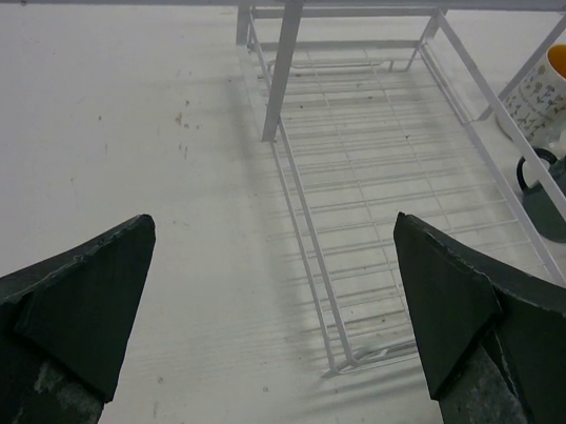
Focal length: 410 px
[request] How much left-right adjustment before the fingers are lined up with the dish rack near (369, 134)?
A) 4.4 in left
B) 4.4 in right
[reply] B
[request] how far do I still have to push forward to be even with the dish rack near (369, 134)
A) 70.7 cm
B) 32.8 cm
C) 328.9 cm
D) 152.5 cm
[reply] B
